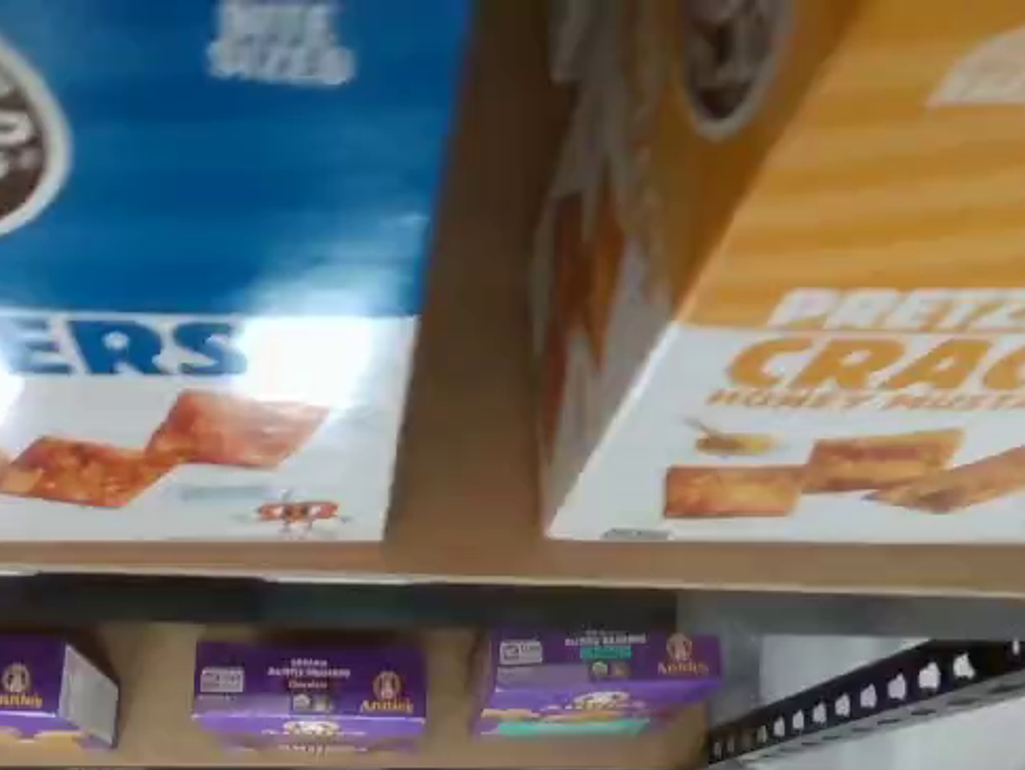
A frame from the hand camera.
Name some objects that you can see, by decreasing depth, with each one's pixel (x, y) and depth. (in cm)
purple snack box: [583, 682]; 76.3 cm
purple snack box: [247, 695]; 74.8 cm

